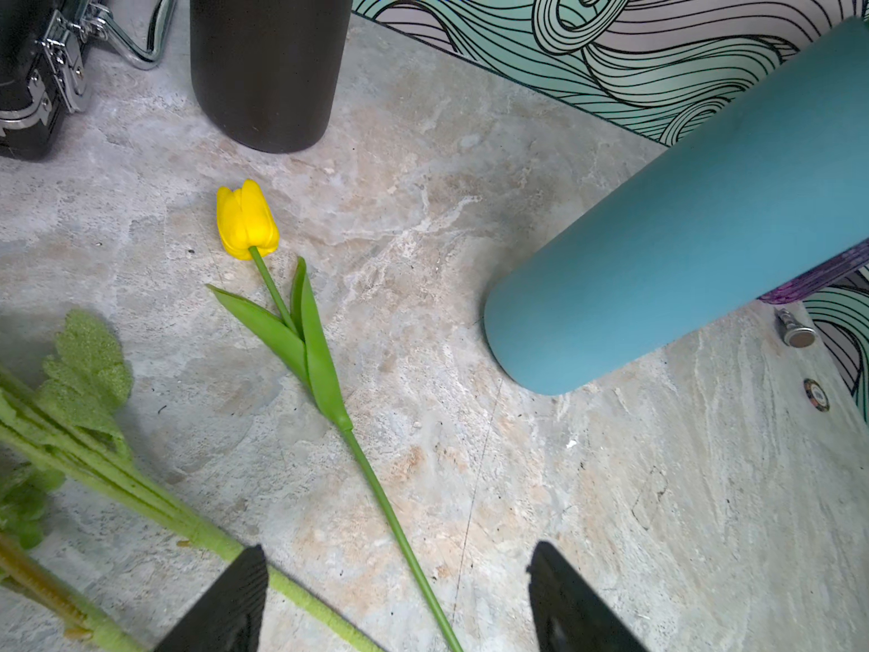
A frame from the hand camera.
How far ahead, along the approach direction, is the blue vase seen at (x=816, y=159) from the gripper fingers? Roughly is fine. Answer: About 9 cm
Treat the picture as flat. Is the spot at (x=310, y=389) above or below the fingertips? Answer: Above
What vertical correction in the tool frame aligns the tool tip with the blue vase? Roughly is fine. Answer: Up: 8 cm
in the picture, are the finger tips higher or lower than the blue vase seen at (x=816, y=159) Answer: Lower
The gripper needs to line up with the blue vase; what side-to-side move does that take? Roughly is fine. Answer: Right: 16 cm
